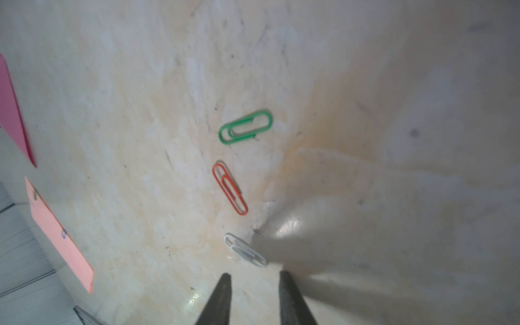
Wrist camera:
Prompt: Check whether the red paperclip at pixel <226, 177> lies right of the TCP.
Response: No

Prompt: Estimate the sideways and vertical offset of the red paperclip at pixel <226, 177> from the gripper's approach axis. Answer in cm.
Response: Left by 1.6 centimeters; up by 4.6 centimeters

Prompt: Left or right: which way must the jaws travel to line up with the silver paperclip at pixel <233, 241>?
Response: Left

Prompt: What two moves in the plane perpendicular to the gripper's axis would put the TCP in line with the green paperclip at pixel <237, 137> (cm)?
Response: Left by 0.9 centimeters; up by 6.5 centimeters

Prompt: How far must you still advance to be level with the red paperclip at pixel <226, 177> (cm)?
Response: Approx. 1.6 centimeters

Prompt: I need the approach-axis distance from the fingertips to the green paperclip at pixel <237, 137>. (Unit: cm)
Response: Approx. 1.4 centimeters

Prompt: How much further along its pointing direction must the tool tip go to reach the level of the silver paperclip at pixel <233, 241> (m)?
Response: Approx. 0.013 meters

